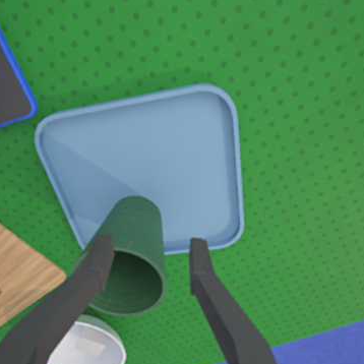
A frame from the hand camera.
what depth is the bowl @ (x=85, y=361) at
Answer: Close to 36.7 cm.
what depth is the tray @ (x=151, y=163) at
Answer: Close to 25.3 cm.
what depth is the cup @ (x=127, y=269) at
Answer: Close to 24.8 cm.
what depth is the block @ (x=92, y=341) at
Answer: Close to 33.4 cm.
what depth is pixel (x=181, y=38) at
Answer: Close to 21.5 cm.
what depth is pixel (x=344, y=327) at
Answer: Close to 172.8 cm.
